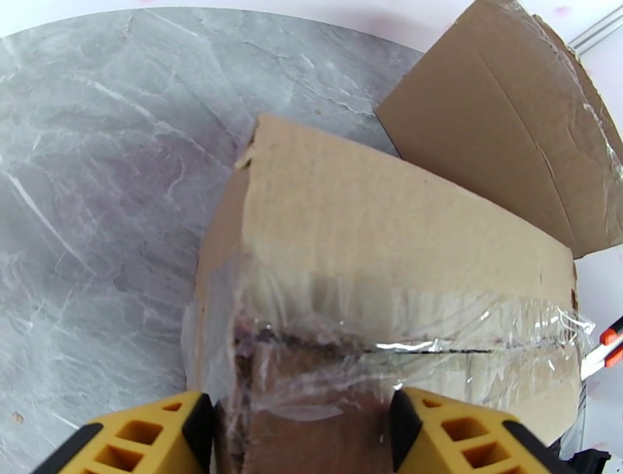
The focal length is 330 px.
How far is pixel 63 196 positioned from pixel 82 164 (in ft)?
0.10

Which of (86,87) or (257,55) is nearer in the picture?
(86,87)

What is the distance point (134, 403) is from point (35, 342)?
0.09 m

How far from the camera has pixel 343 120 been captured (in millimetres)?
335

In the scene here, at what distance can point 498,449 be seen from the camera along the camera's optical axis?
0.172 ft

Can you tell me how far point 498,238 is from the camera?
138mm

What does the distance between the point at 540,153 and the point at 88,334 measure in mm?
368

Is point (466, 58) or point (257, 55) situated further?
point (257, 55)

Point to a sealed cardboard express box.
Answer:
(405,257)

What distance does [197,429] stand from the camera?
2.94 inches

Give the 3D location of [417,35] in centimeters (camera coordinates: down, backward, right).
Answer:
(-34.3, -43.1, 18.8)

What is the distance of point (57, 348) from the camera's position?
6.69 inches

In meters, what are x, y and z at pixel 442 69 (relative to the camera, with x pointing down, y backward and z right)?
(-0.164, -0.255, 0.131)

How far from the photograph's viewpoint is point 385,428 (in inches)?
3.69

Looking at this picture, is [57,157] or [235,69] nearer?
[57,157]

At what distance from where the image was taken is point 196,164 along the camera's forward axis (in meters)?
0.25

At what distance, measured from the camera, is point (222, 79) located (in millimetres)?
287

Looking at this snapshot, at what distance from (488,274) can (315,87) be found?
28.5cm
